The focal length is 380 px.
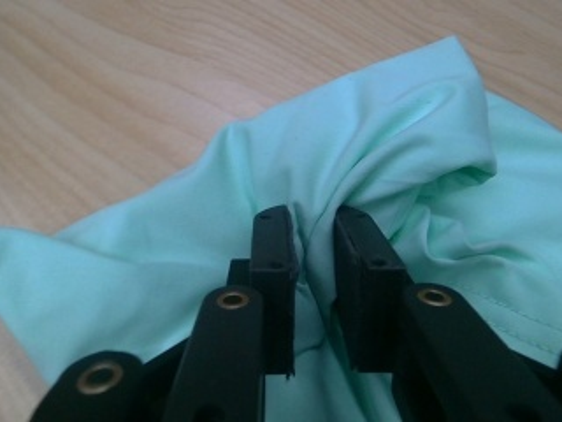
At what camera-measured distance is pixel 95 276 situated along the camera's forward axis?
0.093 m

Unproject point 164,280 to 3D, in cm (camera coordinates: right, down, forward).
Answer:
(-2.9, 1.7, 9.4)

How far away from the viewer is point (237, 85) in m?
0.148

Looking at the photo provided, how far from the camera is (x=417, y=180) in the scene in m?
0.102

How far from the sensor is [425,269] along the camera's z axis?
0.102m

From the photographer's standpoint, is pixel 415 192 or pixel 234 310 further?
pixel 415 192

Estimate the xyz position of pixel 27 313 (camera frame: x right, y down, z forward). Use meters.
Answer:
(-0.061, 0.025, 0.090)

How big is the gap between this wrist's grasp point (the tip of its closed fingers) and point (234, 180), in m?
0.026

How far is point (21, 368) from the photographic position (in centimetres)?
9.9

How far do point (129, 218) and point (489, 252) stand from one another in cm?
9.7

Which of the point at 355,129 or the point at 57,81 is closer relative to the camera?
the point at 355,129

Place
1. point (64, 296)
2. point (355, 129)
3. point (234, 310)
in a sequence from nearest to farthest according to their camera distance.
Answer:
point (234, 310), point (64, 296), point (355, 129)

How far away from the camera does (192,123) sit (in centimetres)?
13.9

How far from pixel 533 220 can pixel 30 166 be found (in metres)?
0.161

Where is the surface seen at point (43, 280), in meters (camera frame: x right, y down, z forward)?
(-0.058, 0.017, 0.092)

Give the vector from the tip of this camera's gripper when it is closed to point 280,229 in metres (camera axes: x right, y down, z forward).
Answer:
(-0.007, -0.002, -0.023)

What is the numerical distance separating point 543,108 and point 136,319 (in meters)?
0.161

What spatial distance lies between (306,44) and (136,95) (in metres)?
0.072

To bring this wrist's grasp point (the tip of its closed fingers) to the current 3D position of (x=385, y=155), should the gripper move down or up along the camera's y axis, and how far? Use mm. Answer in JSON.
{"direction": "up", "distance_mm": 21}

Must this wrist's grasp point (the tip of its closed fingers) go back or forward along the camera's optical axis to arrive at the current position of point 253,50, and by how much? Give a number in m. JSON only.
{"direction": "forward", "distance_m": 0.044}

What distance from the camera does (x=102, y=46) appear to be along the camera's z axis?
15.6 centimetres

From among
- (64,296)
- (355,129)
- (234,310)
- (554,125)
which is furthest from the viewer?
(554,125)

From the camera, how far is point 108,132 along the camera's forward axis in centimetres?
13.7

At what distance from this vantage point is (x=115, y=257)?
9.6 cm

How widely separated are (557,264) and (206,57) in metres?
0.139

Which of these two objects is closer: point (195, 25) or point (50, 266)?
point (50, 266)
